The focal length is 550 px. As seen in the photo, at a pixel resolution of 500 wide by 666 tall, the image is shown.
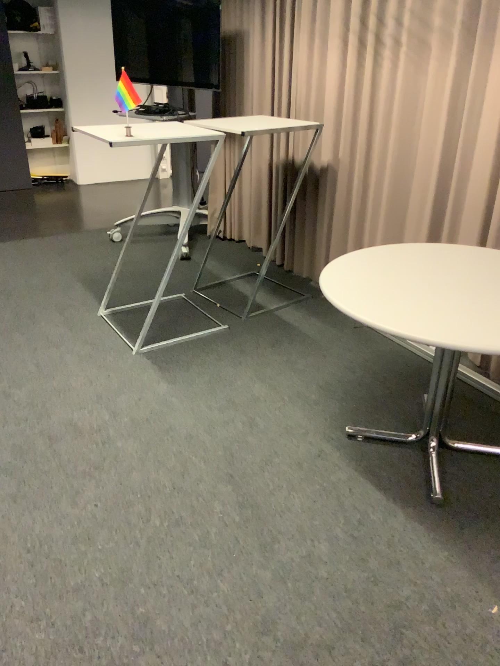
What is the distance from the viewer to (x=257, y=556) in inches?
69.8

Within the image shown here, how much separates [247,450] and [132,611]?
2.66 feet

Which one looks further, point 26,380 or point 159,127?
point 159,127

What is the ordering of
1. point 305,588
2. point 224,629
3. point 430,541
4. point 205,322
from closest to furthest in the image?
1. point 224,629
2. point 305,588
3. point 430,541
4. point 205,322

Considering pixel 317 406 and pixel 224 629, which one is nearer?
pixel 224 629

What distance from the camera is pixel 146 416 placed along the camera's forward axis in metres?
2.47

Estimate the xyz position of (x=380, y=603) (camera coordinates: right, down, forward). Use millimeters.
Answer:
(386, 817, 1622)

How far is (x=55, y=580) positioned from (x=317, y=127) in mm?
2676

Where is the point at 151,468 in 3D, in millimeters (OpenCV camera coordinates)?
(-383, 558, 2158)

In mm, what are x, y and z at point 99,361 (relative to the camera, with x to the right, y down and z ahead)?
(-787, 188, 2896)

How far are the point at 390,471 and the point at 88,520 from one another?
3.72ft

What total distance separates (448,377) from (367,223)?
1330 mm

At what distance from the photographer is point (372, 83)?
3.02 m

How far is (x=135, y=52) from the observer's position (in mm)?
4355

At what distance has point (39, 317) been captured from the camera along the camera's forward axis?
11.1 ft

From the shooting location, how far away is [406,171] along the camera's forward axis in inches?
117

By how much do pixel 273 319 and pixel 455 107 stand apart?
151cm

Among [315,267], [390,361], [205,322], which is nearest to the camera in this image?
[390,361]

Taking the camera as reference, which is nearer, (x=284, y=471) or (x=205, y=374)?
(x=284, y=471)

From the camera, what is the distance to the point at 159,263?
13.9 feet

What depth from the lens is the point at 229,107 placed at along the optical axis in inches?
165

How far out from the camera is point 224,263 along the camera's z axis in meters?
4.30

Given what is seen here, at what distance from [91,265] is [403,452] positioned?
2.83 m
